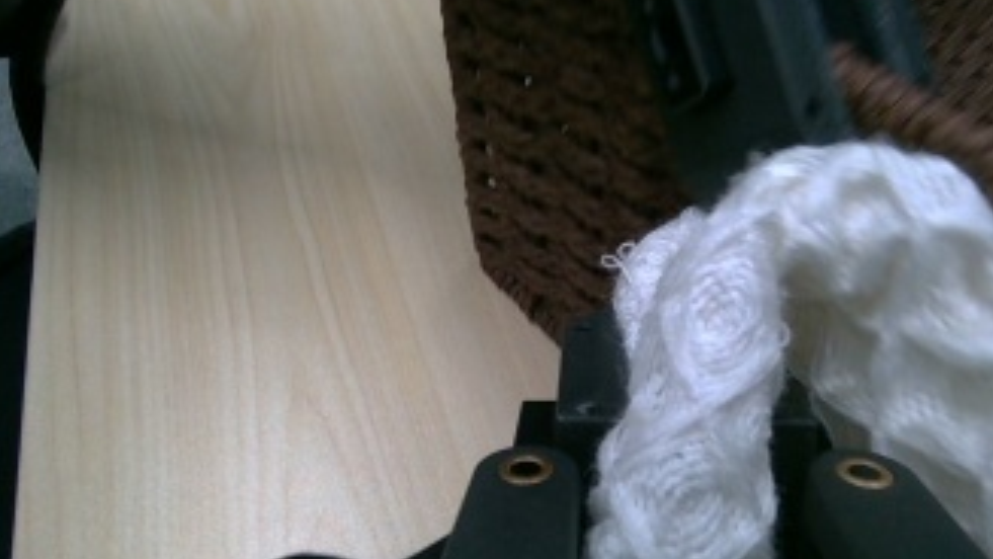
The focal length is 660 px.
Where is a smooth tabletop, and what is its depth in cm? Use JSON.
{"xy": [253, 284], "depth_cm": 21.1}
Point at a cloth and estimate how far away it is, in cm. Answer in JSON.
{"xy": [709, 408], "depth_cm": 6.7}
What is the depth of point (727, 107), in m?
0.09
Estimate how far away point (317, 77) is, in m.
0.28
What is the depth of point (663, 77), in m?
0.09
